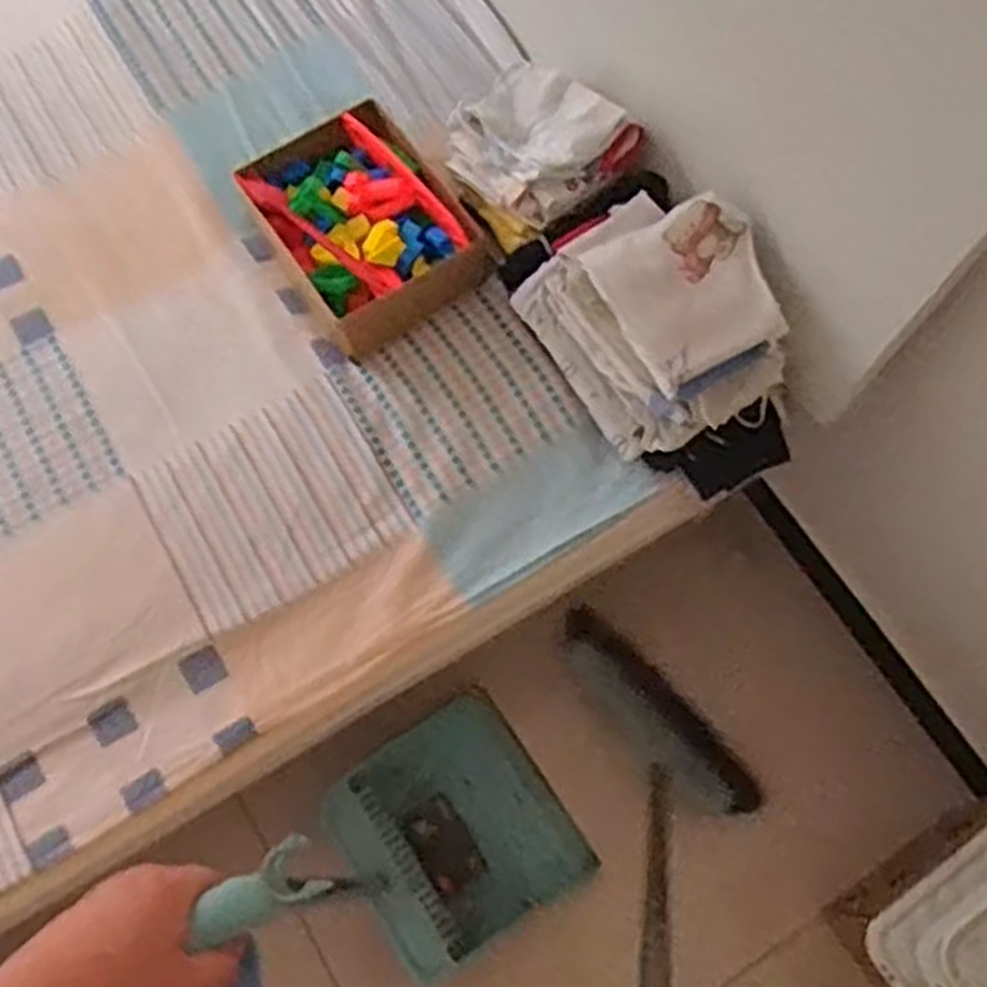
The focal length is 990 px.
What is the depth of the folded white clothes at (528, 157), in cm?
94.8
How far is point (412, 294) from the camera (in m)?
0.966
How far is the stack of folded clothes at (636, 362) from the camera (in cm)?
91.8
